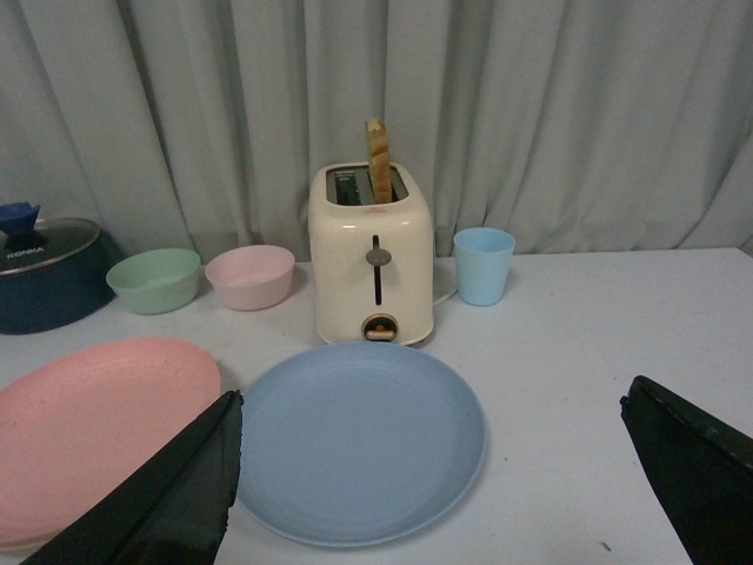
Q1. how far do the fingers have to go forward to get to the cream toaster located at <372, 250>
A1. 342 millimetres.

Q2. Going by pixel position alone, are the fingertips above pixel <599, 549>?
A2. Yes.

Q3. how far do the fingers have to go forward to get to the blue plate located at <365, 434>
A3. 227 millimetres.

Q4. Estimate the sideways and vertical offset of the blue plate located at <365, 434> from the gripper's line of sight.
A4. 20 millimetres left; 261 millimetres down.

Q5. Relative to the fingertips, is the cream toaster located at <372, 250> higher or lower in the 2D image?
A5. Higher.

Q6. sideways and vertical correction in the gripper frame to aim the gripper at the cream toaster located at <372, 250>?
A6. 14 millimetres left; 129 millimetres down.

